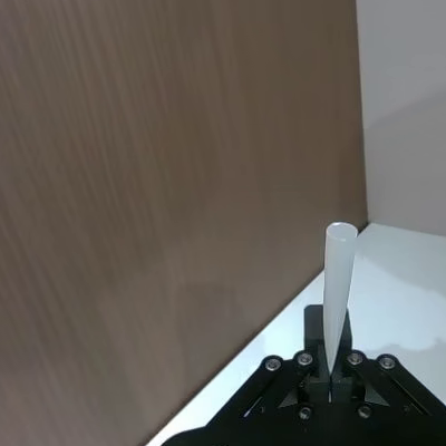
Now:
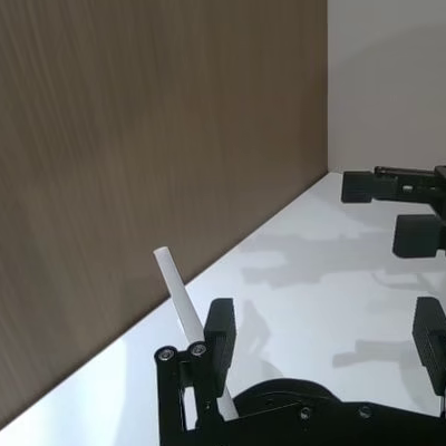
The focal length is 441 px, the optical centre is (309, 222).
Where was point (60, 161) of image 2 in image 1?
[129, 268]
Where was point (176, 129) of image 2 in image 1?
[225, 218]
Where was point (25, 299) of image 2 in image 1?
[102, 389]
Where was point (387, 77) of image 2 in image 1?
[420, 137]
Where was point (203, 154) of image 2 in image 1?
[250, 234]
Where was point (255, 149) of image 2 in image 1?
[297, 219]
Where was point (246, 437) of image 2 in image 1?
on the gripper
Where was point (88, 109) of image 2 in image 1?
[150, 220]
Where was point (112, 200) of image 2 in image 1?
[172, 291]
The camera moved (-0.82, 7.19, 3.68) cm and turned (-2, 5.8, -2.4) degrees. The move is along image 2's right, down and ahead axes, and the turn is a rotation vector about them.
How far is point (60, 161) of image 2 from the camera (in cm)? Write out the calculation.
In image 1: (129, 268)
Lens distortion: small
With the camera's turn undone = (129, 268) rotated by (2, -5.8, 2.4) degrees = (74, 245)
Disparity in y = 245 - 161 = 84 px
Pixels from centre = 245 - 222 = 23 px
Depth = (focal length * move down - pixels from centre * move ahead) / disparity = (441 * 7.19 - 23 * 3.68) / 84 = (3170.79 - 84.64) / 84 = 3086.15 / 84 = 36.7 cm
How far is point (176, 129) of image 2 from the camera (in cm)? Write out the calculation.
In image 1: (225, 218)
Lens distortion: small
With the camera's turn undone = (225, 218) rotated by (2, -5.8, 2.4) degrees = (178, 198)
Disparity in y = 198 - 129 = 69 px
Pixels from centre = 198 - 222 = -24 px
Depth = (focal length * move down - pixels from centre * move ahead) / disparity = (441 * 7.19 - (-24) * 3.68) / 69 = (3170.79 - (-88.32)) / 69 = 3259.11 / 69 = 47.2 cm
